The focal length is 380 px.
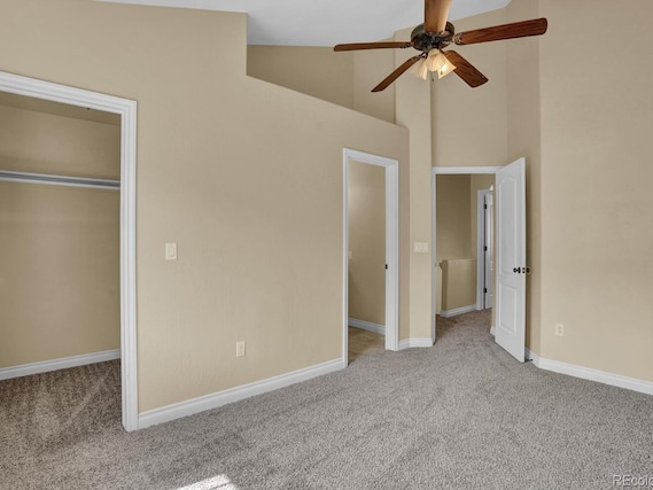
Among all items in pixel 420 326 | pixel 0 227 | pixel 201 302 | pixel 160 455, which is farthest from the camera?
pixel 420 326

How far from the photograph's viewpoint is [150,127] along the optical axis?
8.27 ft

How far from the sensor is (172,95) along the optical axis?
8.59 feet

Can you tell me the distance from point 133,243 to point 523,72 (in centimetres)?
411

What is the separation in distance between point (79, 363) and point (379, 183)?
3.97m

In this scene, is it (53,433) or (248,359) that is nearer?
(53,433)

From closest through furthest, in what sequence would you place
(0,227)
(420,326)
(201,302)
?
(201,302)
(0,227)
(420,326)

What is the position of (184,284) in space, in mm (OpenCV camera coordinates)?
(-1011, 277, 2654)

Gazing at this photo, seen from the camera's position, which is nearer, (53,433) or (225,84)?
(53,433)

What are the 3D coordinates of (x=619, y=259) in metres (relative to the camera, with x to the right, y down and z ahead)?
(2.53, 0.13, 3.31)

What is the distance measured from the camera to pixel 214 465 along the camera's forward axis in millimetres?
2060

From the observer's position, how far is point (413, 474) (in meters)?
2.00

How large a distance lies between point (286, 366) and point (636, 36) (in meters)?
4.05

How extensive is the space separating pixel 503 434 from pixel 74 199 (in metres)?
4.17

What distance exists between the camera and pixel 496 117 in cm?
444

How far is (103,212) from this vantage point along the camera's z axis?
3.87m

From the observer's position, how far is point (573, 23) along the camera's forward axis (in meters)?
3.52

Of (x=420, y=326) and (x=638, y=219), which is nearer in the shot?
(x=638, y=219)

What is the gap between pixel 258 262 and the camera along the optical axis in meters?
3.07

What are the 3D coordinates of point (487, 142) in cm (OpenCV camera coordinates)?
(189, -120, 449)

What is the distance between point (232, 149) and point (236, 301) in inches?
46.4

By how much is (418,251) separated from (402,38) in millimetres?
2420

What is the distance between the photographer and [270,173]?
3.14m
